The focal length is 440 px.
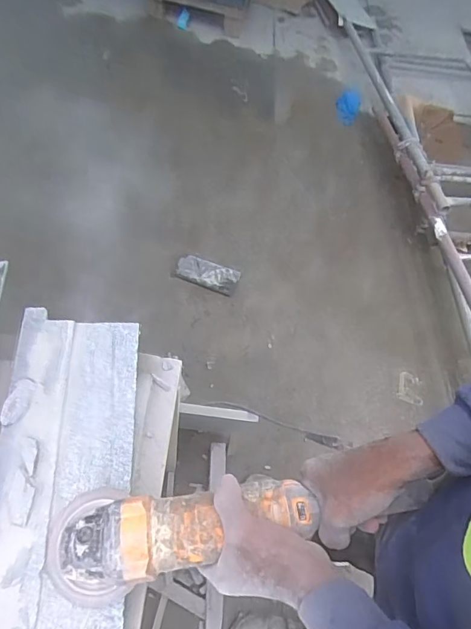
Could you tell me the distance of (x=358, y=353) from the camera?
4.913 feet

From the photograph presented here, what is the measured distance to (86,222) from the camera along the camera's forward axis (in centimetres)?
162.3

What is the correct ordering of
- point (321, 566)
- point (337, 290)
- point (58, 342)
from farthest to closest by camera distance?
point (337, 290) → point (58, 342) → point (321, 566)

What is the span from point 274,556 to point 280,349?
43.61 inches

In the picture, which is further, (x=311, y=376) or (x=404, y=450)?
(x=311, y=376)

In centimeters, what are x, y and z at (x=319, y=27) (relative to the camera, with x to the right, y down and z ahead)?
(45.4, -154.3, 235.5)

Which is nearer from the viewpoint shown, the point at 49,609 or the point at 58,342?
the point at 49,609

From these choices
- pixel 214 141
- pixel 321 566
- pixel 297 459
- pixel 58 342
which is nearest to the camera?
pixel 321 566

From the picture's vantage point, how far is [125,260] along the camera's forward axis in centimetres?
164.3

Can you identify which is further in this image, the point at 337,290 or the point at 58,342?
the point at 337,290

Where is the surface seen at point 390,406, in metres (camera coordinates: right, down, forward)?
(0.510, 0.301, 1.441)

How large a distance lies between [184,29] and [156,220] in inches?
44.20

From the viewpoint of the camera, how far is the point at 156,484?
1.778 feet

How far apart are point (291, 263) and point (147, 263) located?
541 millimetres

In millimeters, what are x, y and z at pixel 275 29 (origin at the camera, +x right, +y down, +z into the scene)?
(212, -1501, 2310)

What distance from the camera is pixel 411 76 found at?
2296 millimetres

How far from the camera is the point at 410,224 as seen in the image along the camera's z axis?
1.751m

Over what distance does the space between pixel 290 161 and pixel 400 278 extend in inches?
27.21

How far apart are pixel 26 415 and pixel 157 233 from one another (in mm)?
1288

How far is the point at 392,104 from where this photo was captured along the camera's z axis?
1.843 metres

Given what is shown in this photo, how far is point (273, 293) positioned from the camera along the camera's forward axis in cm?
159.8

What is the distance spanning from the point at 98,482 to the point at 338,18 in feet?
8.867

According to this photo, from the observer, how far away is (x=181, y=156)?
1.919 m
